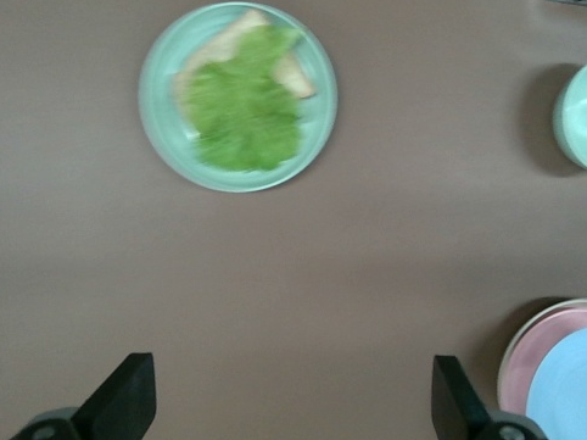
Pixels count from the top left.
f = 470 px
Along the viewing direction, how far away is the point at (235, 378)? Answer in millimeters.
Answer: The z-distance from the camera to the point at (235, 378) is 546 mm.
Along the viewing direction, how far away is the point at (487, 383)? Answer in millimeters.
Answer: The z-distance from the camera to the point at (487, 383) is 559 mm.
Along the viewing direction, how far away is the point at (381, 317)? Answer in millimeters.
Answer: The z-distance from the camera to the point at (381, 317) is 547 mm.
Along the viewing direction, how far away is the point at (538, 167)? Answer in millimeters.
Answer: The z-distance from the camera to the point at (538, 167) is 537 mm.
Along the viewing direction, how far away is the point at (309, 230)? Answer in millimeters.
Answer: The z-distance from the camera to the point at (309, 230) is 534 mm.
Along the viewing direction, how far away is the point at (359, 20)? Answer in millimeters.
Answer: The z-distance from the camera to the point at (359, 20) is 514 mm.
